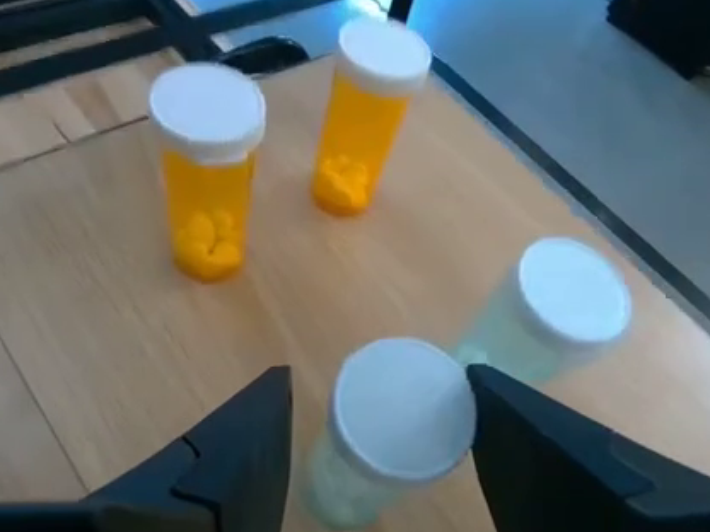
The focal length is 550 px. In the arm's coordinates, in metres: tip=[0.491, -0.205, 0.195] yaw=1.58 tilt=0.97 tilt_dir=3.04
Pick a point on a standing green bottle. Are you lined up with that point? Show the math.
Standing green bottle: at (384, 432)
Going straight down, the gripper lands at: (388, 386)
Offset right in the image ~ -0.004 m
Offset up in the image ~ -0.013 m
Image right, in the arm's axes = (cos(yaw), sin(yaw)) = (cos(1.58), sin(1.58)) = (-0.009, 1.000)
Image up, in the arm's axes = (-sin(yaw), cos(yaw)) = (-1.000, -0.009)
Move = offset right * image right + offset up * image up = -0.004 * (-0.009, 1.000) + (-0.013) * (-1.000, -0.009) = (0.013, -0.004) m
New position = tip + move = (0.491, -0.205) + (0.013, -0.004) = (0.504, -0.209) m
Length of the move = sqrt(0.013**2 + (-0.004)**2) = 0.014 m
Lined up (within 0.02 m)? 0.014 < 0.02, so yes
